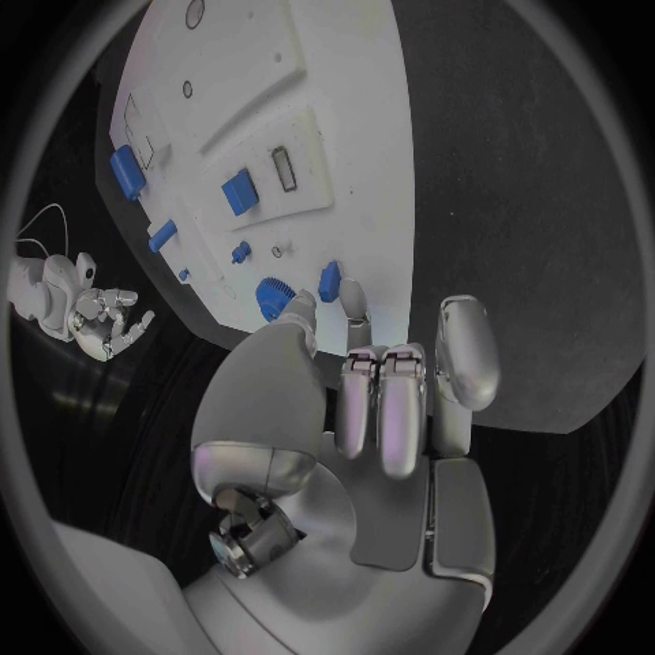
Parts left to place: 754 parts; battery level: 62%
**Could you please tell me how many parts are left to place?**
There are 754 parts left to place.

**What is the true 3D distance from the short blue peg at (328, 283) to point (249, 261)?**
~0.102 m.

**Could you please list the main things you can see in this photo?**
Robot hands, blue parts, white boards, a table

**What's the depth of point (412, 288) in this frame?**
~0.141 m.

**Work out whether the small blue block at (239, 188) or the short blue peg at (328, 283) is the more distant one.**
The short blue peg.

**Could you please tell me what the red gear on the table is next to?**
The gear is actually blue rather than red, and it is next to the robot's fingertips.

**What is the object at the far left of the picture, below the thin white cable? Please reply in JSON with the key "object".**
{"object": "robot hand"}

